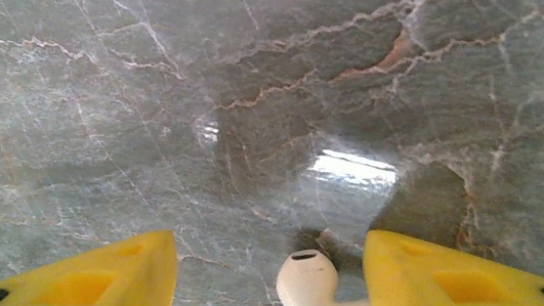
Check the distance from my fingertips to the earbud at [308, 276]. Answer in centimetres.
~1 cm
